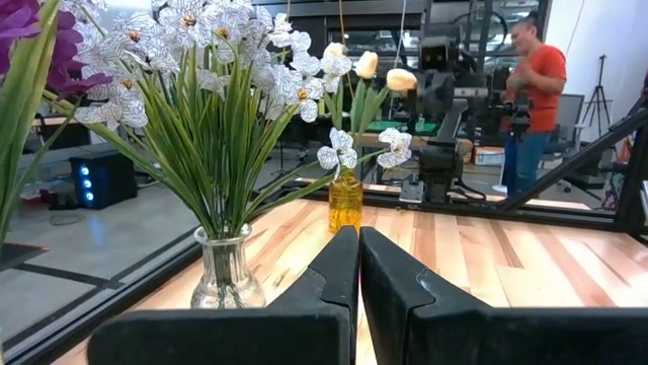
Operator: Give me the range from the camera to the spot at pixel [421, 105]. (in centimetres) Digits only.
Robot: 51
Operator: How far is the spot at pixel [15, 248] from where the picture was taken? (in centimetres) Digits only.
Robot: 241
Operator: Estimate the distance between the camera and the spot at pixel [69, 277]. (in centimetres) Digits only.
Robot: 205
